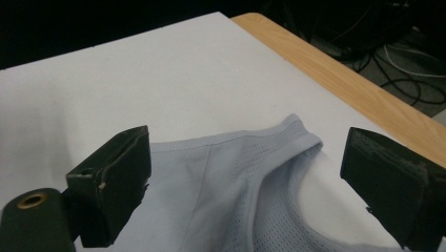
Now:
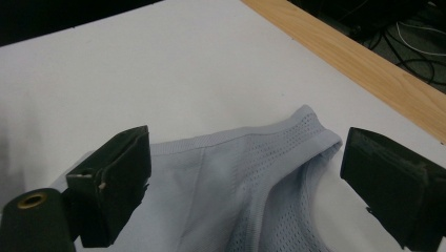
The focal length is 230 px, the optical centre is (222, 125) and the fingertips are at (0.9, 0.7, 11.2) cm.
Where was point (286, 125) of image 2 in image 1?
[277, 130]
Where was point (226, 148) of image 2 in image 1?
[228, 146]
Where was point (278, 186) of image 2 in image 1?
[269, 177]
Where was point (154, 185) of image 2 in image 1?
[170, 173]
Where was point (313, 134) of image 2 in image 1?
[299, 137]
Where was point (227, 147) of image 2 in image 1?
[229, 145]
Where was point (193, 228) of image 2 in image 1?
[201, 207]
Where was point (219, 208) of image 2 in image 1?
[222, 193]
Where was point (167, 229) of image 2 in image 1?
[181, 207]
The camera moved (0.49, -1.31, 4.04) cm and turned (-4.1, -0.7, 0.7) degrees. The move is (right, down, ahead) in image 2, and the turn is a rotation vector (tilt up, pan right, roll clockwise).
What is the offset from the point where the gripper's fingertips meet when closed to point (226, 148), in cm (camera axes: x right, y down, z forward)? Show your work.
Same point in image 1: (228, 146)
Lens distortion: small
Without the rotation = (228, 146) rotated by (4.1, 0.7, -0.7) degrees = (231, 129)
Shift in y = 129 - 148 = -19 px
Pixels from centre = 129 - 125 = 4 px
Depth = (focal length * move down - pixels from centre * move ahead) / shift = (230 * (-1.31) - 4 * 4.04) / (-19) = (-301.3 - 16.16) / (-19) = -317.46 / (-19) = 16.7 cm
Right of the camera = (x - centre x) * depth / focal length = (226 - 222) * 16.7 / 230 = 0.3 cm
Down from the camera = (y - centre y) * depth / focal length = (148 - 125) * 16.7 / 230 = 1.7 cm
From the fingertips = (right, down, depth) - fingertips = (0.3, 1.7, 16.7) - (0.9, 0.7, 11.2) = (-0.6, 1.0, 5.5) cm
Is that point where the fingertips would close? no
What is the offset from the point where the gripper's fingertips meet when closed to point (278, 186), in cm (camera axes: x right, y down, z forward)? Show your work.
Same point in image 1: (269, 177)
Lens distortion: small
Without the rotation = (269, 177) rotated by (4.1, 0.7, -0.7) degrees = (272, 159)
Shift in y = 159 - 186 = -27 px
Pixels from centre = 159 - 125 = 34 px
Depth = (focal length * move down - pixels from centre * move ahead) / shift = (230 * (-1.31) - 34 * 4.04) / (-27) = (-301.3 - 137.36) / (-27) = -438.66 / (-27) = 16.2 cm
Right of the camera = (x - centre x) * depth / focal length = (278 - 222) * 16.2 / 230 = 3.9 cm
Down from the camera = (y - centre y) * depth / focal length = (186 - 125) * 16.2 / 230 = 4.3 cm
From the fingertips = (right, down, depth) - fingertips = (3.9, 4.3, 16.2) - (0.9, 0.7, 11.2) = (3.0, 3.6, 5.0) cm
Is that point where the fingertips would close? no
